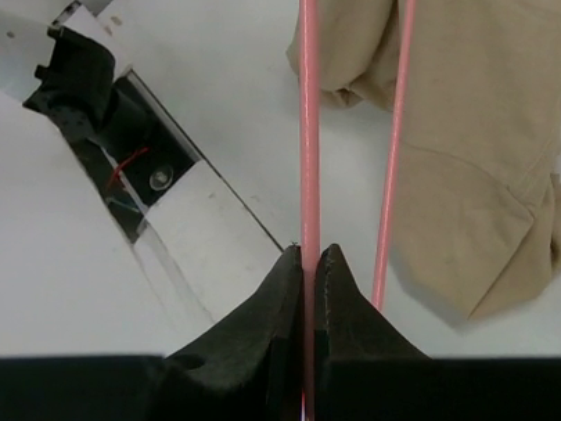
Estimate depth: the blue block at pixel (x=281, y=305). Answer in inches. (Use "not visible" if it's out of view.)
not visible
